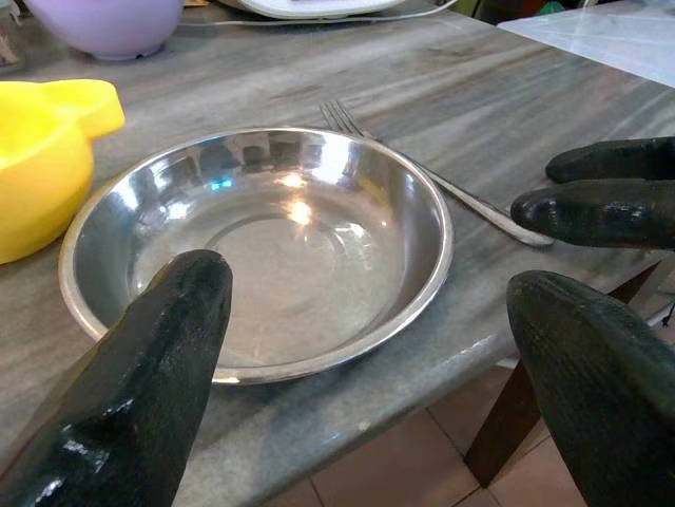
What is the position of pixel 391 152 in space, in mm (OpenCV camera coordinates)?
(27, -51, 220)

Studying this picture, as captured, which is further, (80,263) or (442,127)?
(442,127)

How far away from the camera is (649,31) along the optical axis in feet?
1.62

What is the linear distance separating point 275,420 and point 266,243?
91 mm

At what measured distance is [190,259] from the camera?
0.295 feet

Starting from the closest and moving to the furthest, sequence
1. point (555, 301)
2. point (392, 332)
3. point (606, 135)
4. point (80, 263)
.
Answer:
point (555, 301) < point (392, 332) < point (80, 263) < point (606, 135)

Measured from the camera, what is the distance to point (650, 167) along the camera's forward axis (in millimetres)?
228

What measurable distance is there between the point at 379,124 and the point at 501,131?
3.45 inches

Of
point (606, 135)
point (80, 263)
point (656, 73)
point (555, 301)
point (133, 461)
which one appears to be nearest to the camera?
point (133, 461)

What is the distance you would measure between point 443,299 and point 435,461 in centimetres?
76.3

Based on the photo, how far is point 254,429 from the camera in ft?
0.48

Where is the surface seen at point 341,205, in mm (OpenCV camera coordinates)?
(1, -24, 227)

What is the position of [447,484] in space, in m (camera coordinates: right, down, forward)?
(0.204, 0.440, 0.803)

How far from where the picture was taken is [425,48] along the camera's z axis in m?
0.43

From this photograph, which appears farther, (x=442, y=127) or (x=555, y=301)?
(x=442, y=127)

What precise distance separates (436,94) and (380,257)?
206 millimetres

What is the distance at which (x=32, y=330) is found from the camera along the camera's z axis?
0.18 metres

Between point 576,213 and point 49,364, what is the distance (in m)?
0.23

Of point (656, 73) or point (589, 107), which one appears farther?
point (656, 73)

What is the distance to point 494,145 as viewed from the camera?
0.950ft

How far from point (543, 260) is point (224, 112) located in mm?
245

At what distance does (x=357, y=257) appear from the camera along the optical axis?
205 mm

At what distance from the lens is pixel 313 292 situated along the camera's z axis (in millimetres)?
192
